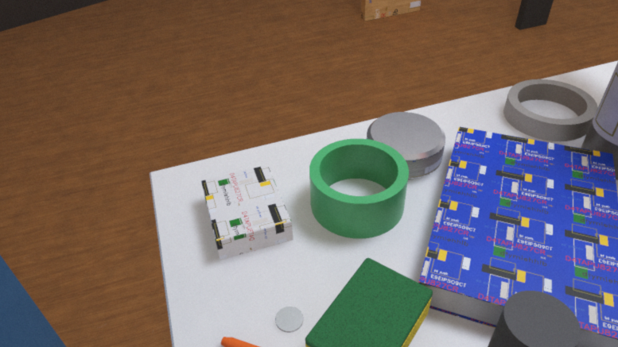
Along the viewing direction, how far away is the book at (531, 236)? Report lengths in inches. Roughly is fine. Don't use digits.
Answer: seventeen inches
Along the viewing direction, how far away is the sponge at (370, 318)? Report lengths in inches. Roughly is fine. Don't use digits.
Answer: fourteen inches
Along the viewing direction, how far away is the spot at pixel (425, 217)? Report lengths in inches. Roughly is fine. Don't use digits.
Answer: nineteen inches
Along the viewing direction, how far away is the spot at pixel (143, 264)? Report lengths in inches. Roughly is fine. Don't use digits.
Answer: fifty-five inches
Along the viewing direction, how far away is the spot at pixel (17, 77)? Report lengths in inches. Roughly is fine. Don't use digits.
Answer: eighty-eight inches
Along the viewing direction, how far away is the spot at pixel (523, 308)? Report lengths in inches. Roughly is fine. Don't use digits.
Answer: thirteen inches
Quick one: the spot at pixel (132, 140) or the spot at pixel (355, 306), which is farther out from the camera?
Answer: the spot at pixel (132, 140)
